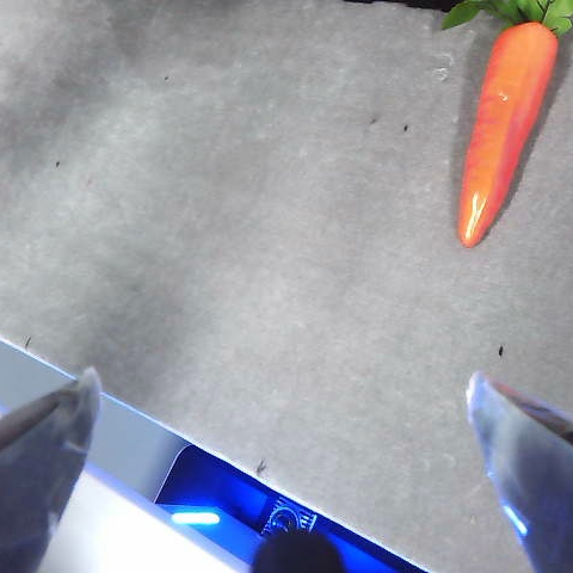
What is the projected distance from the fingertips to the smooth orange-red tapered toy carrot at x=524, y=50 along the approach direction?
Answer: roughly 23.7 cm
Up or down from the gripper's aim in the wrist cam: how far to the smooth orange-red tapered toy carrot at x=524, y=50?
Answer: up by 8.6 cm
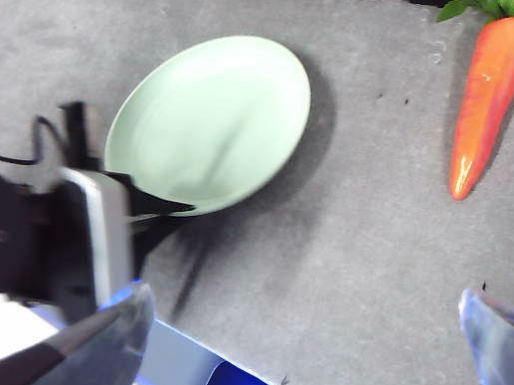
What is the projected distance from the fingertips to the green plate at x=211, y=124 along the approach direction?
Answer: roughly 32.3 cm
